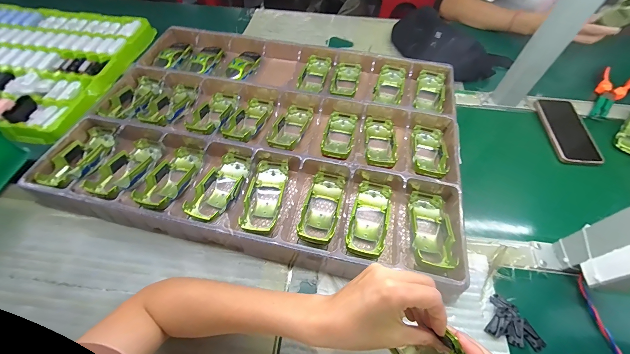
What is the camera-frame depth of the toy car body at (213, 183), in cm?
43.6
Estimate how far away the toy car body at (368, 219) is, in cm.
41.1
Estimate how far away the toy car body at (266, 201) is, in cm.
42.8
